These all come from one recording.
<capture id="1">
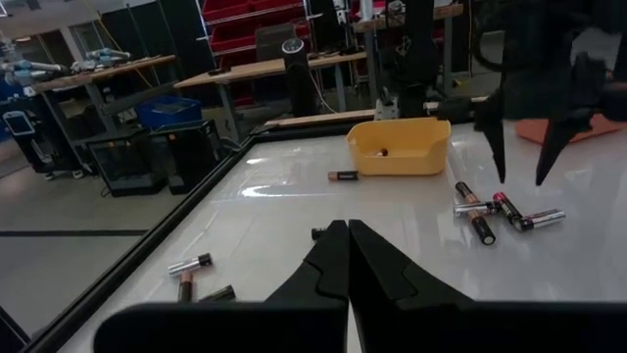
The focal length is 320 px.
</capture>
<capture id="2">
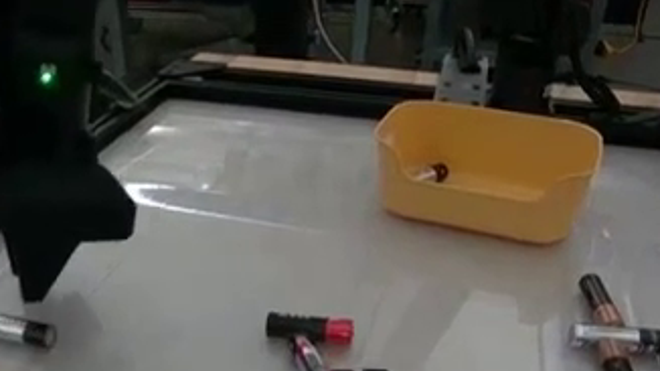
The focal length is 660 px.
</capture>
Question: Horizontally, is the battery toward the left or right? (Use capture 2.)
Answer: left

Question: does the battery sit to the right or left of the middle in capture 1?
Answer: right

